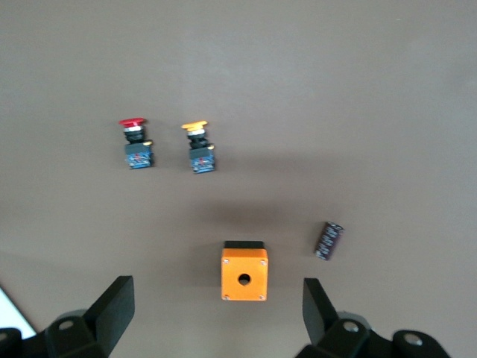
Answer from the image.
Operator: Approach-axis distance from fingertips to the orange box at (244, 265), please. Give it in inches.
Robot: The approach depth from the fingertips to the orange box is about 11 inches.
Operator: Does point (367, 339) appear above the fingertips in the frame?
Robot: No.
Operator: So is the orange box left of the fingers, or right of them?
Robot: For alignment with the orange box, the direction of travel is right.
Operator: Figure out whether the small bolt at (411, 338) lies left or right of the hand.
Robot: Measured against the claw, the small bolt at (411, 338) lies right.
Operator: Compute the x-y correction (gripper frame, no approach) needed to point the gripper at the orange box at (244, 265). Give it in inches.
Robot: Aligning the claw with the orange box at (244, 265) in gripper coordinates takes 1 inch to the right and 4 inches down.
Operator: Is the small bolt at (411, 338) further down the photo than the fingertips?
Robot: Yes.
